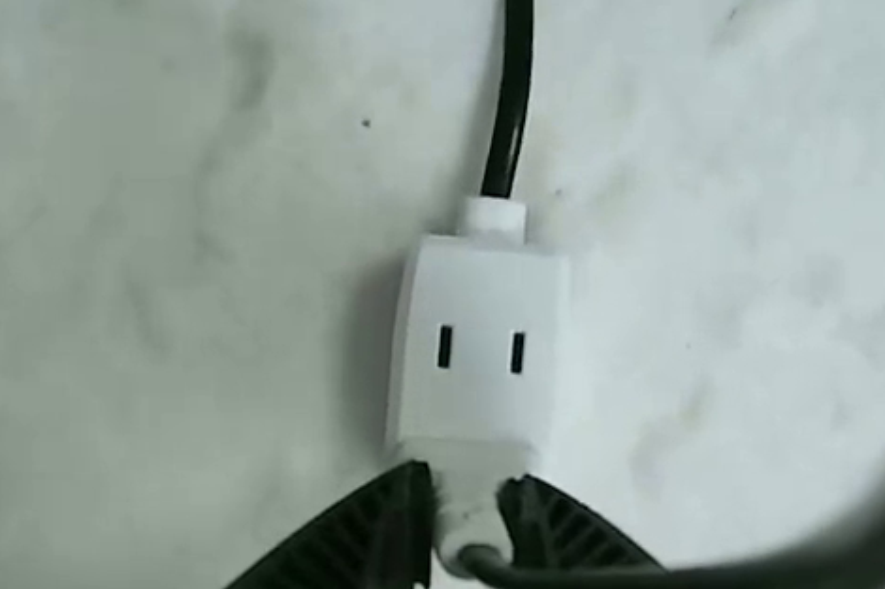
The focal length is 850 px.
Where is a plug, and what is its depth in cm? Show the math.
Location: (484, 292)
Edge pixels: (454, 572), (492, 198)
Size in the image = sqrt((492 - 454)^2 + (572 - 198)^2) = 376 px
Physical size: about 5.9 cm
Distance = focal length * physical size / size in the image = 850 * 5.9 / 376 = 13.3 cm
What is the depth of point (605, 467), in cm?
14.8
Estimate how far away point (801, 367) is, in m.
0.143
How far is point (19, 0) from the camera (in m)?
0.142
